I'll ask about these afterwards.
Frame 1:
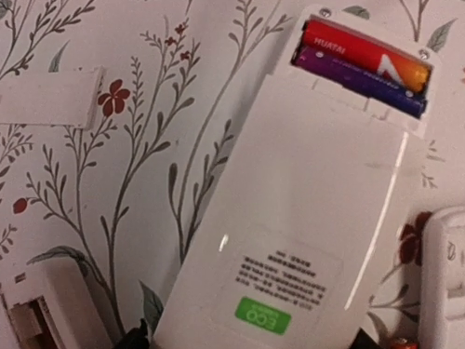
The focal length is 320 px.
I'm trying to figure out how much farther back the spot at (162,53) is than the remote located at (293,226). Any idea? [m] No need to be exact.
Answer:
0.03
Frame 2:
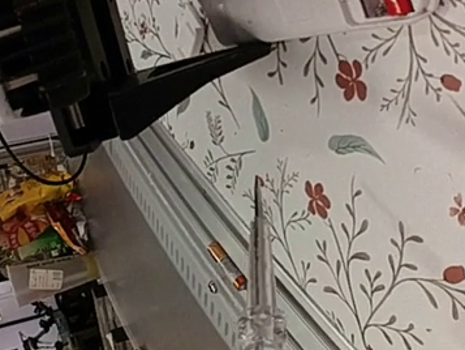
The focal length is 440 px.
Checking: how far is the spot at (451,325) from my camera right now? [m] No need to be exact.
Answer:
0.15
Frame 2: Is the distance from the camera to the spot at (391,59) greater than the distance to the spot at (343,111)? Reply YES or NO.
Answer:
NO
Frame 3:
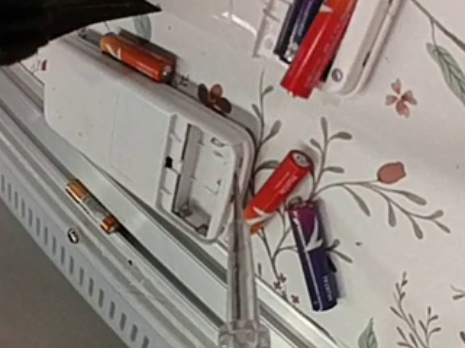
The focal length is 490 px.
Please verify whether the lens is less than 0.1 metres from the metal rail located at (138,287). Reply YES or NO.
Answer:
NO
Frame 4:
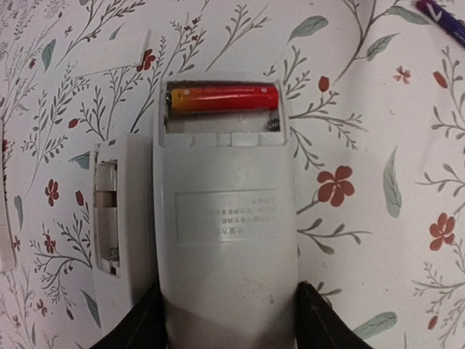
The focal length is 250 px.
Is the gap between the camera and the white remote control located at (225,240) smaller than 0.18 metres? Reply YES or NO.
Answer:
YES
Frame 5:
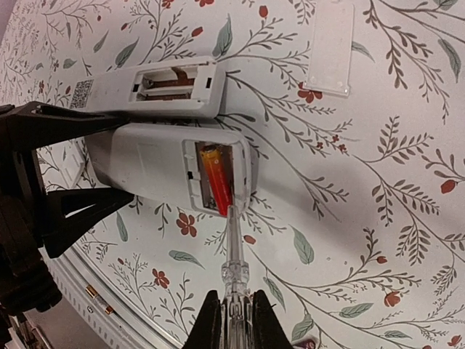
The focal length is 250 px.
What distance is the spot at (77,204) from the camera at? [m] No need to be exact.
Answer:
0.17
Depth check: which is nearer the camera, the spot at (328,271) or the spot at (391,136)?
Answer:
spot at (391,136)
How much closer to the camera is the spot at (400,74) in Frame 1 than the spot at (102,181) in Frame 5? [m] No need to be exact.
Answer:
0.09
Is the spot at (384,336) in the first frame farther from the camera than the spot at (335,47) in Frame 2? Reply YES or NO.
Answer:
NO
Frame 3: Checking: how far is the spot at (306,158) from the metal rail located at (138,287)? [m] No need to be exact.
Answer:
0.14
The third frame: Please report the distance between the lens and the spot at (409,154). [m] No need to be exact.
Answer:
0.16
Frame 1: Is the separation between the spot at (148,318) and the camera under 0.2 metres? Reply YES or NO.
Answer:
YES
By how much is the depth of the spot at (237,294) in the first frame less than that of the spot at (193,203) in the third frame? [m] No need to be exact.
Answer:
0.14
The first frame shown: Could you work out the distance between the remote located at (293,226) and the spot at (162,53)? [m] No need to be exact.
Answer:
0.08
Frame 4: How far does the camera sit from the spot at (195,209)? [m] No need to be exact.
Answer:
0.08
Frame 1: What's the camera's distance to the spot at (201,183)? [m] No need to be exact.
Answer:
0.11
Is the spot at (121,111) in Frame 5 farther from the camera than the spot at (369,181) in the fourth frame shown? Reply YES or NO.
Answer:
YES
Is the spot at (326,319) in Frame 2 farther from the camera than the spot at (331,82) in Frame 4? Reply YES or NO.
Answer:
YES
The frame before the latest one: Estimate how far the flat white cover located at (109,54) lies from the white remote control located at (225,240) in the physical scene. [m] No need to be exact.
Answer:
0.14
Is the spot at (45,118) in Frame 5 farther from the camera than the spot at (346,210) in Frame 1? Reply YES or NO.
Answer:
YES
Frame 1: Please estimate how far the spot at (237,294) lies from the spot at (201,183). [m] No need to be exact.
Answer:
0.04
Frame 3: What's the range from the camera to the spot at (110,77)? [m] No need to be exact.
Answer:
0.21
